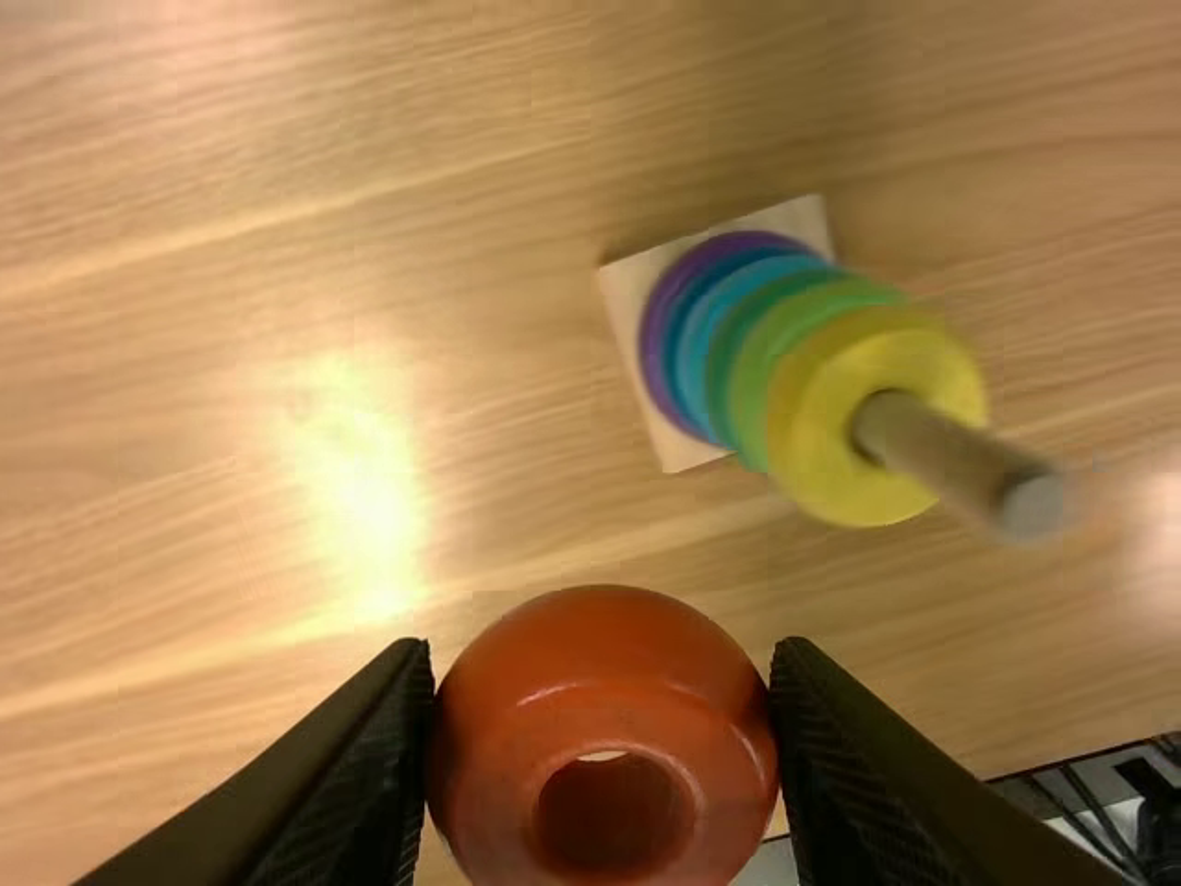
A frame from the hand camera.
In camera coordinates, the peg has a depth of 12.4 cm.
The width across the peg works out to 1.4 cm.
